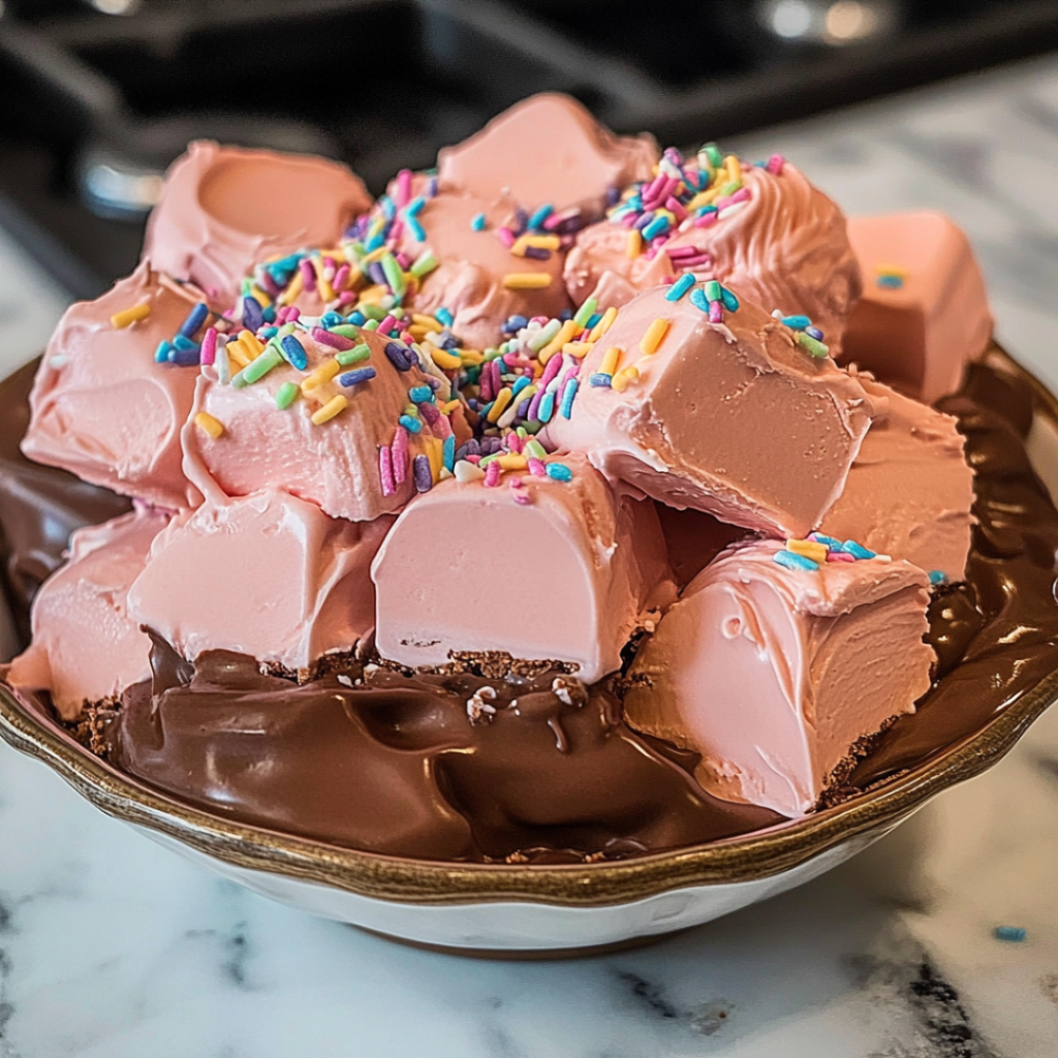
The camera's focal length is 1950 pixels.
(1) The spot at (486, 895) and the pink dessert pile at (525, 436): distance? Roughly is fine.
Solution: around 76 mm
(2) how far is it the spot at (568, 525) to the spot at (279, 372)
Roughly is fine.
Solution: around 51 mm
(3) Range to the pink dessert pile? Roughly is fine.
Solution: around 306 mm
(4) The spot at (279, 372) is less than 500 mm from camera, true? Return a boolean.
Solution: true
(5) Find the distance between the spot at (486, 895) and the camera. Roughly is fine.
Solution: around 266 mm
